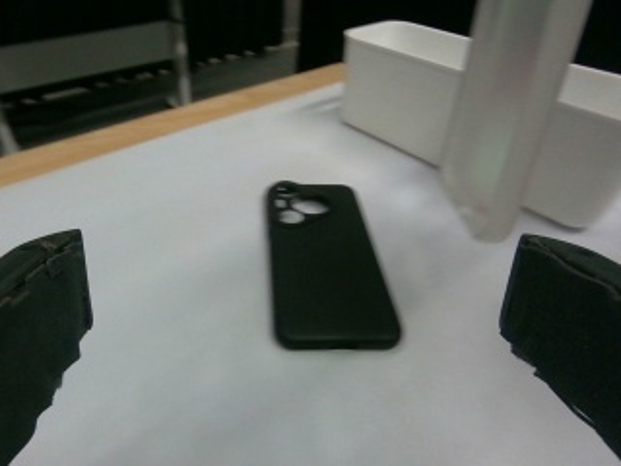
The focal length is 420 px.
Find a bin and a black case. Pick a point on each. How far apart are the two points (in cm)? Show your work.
Bin: pixel (592, 127), depth ≈ 29.2 cm
Black case: pixel (325, 265), depth ≈ 28.7 cm
Difference across the image ≈ 21.1 cm
Depth difference = 29.2 - 28.7 = 0.5 cm
Total distance = sqrt(difference across the image^2 + depth difference^2) = sqrt(21.1^2 + 0.5^2) = 21.1 cm
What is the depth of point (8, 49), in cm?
142.3
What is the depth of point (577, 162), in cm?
30.8
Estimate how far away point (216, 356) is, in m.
0.242
